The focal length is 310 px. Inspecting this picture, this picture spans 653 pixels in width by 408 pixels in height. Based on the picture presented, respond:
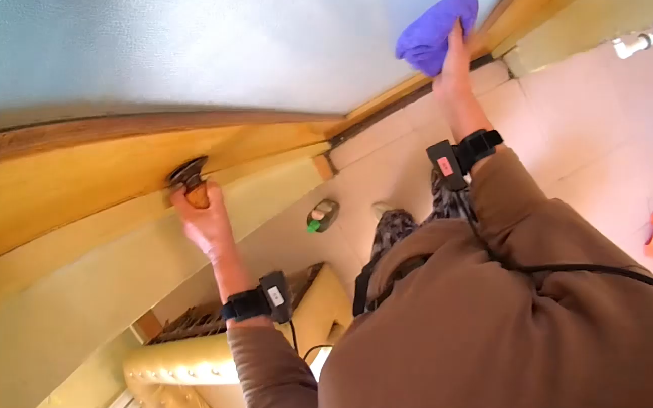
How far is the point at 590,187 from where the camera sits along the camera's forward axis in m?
0.955

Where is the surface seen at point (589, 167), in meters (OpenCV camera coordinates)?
(1.073, -0.149, 0.932)

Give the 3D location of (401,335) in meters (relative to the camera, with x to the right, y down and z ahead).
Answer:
(0.060, 0.112, 0.240)

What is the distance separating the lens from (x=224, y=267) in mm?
399

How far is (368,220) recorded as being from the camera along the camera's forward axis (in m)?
1.294

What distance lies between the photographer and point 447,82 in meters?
0.365

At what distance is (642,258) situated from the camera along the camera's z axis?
0.940m

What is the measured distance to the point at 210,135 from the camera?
0.361 metres

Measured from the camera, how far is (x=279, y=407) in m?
0.313

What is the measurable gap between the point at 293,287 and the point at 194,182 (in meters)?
0.896

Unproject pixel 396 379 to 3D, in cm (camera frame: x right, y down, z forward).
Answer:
(4.7, 13.2, 20.0)

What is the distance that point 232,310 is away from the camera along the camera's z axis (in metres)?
0.385

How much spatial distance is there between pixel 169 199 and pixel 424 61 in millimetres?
418

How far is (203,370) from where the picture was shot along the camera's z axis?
913 millimetres

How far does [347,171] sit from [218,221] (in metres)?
0.965
